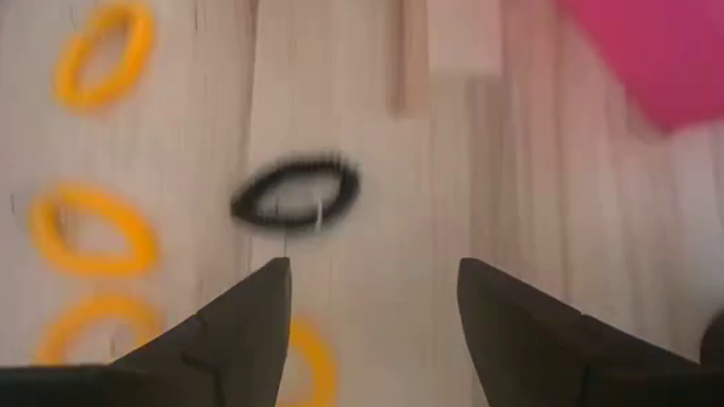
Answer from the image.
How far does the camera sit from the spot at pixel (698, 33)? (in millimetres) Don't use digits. two hundred three millimetres
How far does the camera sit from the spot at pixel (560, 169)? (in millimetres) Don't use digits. two hundred thirty-nine millimetres
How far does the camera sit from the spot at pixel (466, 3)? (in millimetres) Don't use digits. two hundred fifty-one millimetres
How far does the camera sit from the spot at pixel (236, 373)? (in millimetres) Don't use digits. sixty-one millimetres
